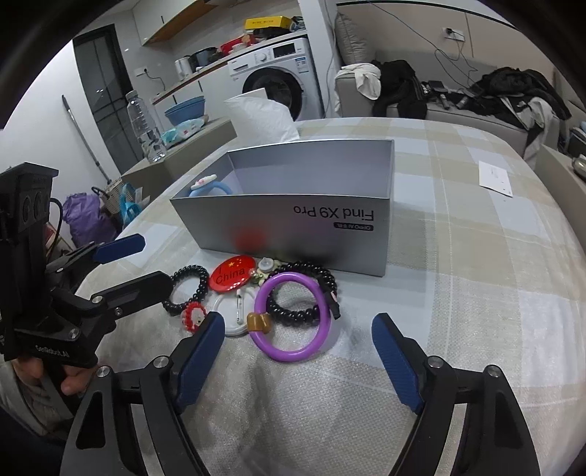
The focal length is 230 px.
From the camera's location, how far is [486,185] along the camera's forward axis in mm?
192

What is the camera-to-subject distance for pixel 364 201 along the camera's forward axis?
0.111m

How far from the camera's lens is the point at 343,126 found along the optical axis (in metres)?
0.411

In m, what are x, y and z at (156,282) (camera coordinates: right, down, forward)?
(-0.082, 0.016, 0.110)

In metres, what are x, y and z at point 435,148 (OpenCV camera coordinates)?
(0.210, -0.164, 0.277)

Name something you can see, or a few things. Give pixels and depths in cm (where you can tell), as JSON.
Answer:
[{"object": "blue-and-white figure ring", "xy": [207, 185]}, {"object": "open grey box", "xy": [293, 227], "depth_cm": 14.4}, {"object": "paper slip", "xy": [494, 179]}, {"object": "purple bangle", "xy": [293, 354]}]

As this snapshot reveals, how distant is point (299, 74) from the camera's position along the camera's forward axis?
41.50 inches

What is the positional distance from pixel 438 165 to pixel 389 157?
13.0 cm

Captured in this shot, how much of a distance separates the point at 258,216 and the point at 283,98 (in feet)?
4.886

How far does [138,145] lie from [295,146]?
2.354 m

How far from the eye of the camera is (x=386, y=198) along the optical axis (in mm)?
105

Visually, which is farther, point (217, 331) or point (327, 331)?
point (327, 331)

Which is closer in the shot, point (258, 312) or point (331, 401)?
point (331, 401)

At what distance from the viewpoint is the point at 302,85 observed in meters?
1.103

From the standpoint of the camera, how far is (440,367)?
62mm

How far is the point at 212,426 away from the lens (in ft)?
0.318

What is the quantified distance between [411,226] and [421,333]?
0.096m

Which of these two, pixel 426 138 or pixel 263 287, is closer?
pixel 263 287
